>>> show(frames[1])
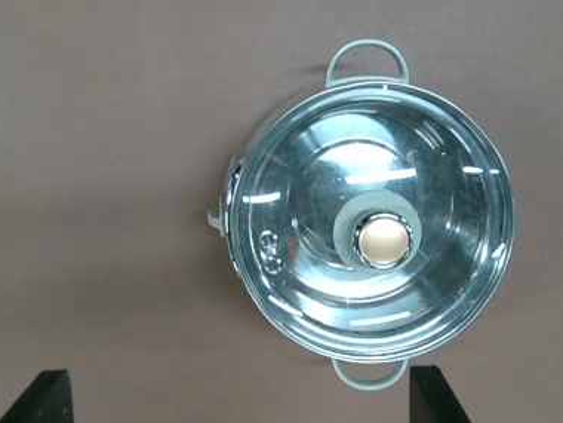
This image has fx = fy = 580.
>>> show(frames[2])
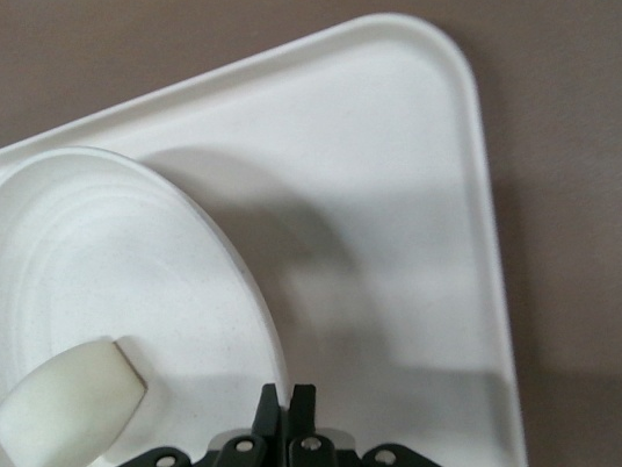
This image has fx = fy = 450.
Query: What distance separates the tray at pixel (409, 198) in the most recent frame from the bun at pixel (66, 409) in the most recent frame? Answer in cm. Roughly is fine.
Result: 16 cm.
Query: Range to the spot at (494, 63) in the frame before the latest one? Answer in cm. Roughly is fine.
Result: 59 cm.
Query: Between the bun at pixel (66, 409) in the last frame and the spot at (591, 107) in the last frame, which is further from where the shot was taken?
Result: The bun at pixel (66, 409) in the last frame.
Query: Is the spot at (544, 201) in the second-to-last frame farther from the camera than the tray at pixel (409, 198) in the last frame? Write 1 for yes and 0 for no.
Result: 1
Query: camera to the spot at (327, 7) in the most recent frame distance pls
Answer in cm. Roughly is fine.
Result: 17 cm.
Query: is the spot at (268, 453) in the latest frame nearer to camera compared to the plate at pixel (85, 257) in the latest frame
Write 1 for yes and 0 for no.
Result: 1
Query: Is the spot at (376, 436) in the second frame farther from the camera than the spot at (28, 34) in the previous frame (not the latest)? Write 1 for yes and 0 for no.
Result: 0
